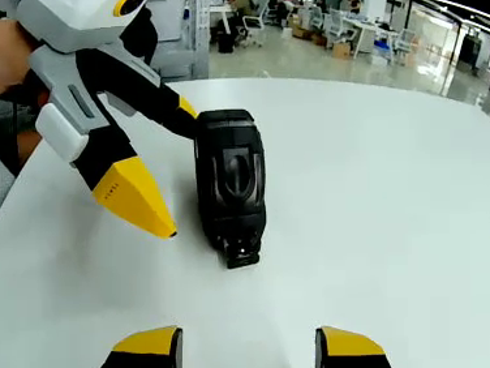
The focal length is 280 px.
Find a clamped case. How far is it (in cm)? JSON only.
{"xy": [227, 141], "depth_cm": 17.9}
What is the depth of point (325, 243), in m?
0.217
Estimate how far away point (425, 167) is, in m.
0.321
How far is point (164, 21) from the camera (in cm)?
95.1
